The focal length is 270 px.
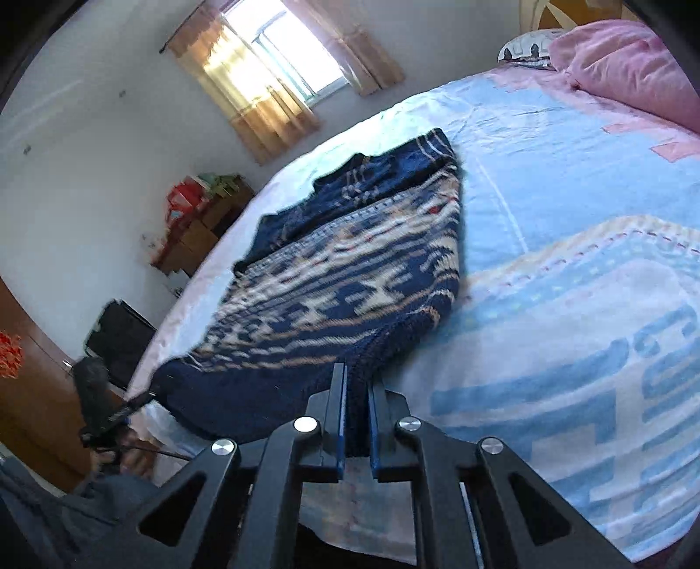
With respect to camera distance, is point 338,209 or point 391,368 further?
point 338,209

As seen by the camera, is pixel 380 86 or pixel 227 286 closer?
pixel 227 286

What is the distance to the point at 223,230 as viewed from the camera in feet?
7.37

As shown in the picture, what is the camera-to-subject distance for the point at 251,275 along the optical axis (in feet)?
1.53

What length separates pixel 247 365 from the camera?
247mm

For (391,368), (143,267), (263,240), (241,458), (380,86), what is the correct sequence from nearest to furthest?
(241,458) → (391,368) → (263,240) → (380,86) → (143,267)

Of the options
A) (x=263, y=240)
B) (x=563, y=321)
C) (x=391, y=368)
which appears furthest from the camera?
(x=263, y=240)

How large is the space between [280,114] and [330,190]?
206.4 cm

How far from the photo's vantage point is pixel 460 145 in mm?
375

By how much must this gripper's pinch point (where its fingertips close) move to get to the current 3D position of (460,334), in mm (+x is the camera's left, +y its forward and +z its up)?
(-60, 15, 18)

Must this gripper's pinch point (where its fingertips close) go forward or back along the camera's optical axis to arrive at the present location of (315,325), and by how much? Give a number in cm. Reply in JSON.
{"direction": "forward", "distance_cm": 10.1}

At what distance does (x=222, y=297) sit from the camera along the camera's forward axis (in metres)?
0.50

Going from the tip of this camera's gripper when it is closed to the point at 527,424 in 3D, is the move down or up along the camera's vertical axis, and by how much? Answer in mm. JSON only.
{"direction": "down", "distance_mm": 20}

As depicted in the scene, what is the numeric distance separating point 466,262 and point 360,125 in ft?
4.21

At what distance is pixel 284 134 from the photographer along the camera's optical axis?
2008 millimetres

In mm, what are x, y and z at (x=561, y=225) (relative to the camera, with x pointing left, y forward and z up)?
(-148, 143, 54)

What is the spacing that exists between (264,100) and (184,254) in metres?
1.50

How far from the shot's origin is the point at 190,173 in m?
2.22

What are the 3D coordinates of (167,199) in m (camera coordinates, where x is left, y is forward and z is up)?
(1.916, 2.152, 1.055)

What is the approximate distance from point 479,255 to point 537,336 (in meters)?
0.08

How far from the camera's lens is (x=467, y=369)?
0.427 feet

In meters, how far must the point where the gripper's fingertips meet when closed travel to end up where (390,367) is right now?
0.04

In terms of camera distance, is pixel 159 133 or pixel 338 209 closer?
pixel 338 209

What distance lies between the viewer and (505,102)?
41.9 centimetres

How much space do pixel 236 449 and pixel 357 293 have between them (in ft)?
0.58

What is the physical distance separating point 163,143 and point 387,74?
8.333 ft

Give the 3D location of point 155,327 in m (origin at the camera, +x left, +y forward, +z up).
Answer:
(1.729, 1.888, -0.219)
